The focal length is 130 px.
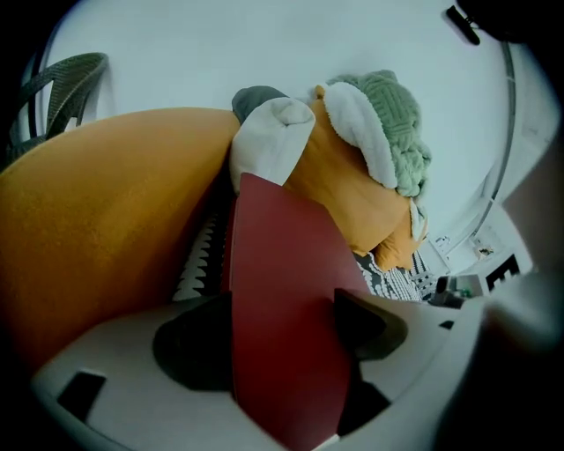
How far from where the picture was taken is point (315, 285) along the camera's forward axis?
5.05 inches

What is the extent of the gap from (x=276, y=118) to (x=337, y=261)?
0.23m

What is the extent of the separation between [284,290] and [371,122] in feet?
1.02

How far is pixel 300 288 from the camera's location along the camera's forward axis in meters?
0.12

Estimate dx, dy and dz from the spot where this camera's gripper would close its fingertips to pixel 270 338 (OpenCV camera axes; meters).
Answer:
(-0.017, 0.039, -0.017)

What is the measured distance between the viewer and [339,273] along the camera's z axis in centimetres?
14.8

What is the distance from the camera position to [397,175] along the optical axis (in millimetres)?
280

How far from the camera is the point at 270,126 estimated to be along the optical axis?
18.0 cm

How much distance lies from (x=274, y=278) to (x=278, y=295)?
0.02 metres

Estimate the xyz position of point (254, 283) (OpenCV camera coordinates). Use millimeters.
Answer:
(-24, 48, 111)

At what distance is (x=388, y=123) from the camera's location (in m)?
0.21

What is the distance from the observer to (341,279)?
14.4 centimetres

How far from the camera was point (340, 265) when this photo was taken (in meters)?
0.16

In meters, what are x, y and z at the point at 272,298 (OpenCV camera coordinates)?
(-0.008, 0.061, 0.109)

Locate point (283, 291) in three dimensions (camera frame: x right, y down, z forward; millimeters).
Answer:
(1, 57, 115)

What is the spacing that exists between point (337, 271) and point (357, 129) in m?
0.26

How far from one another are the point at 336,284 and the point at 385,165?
0.865ft

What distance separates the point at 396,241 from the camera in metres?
0.50

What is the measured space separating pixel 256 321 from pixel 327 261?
0.10 m
